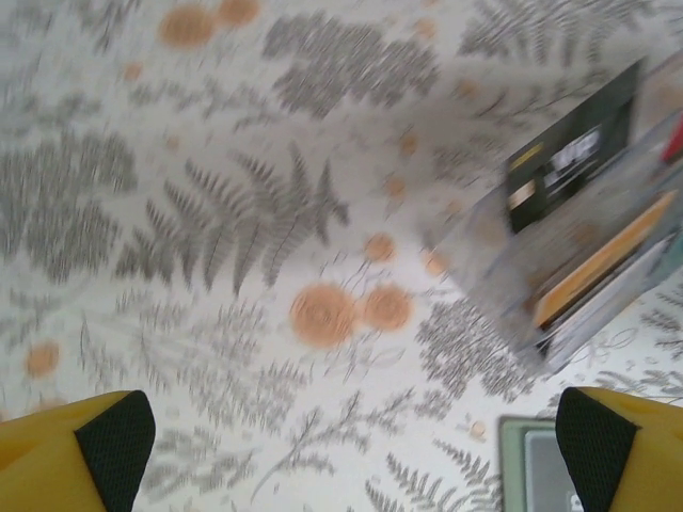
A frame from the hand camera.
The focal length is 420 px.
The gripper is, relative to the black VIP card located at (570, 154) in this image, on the left.
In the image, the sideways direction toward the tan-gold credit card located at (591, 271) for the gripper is right.
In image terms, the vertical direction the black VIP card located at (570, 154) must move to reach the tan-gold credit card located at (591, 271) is down.
